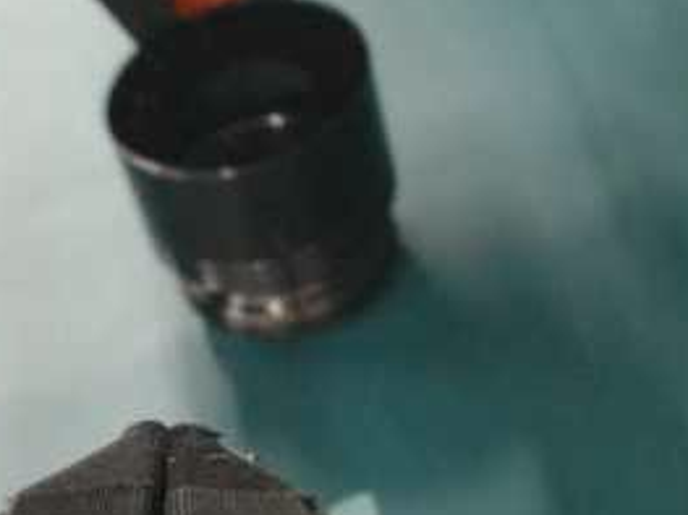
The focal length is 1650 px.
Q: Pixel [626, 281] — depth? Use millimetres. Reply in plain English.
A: The camera is separated from pixel [626, 281] by 463 millimetres.
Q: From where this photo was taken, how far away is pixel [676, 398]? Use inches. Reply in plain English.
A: The camera sees pixel [676, 398] at a depth of 16.9 inches.
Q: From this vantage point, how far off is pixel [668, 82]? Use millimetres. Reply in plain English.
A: In this image, the depth of pixel [668, 82] is roughly 517 millimetres.
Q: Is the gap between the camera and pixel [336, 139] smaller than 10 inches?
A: no
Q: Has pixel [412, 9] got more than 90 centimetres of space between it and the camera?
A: no
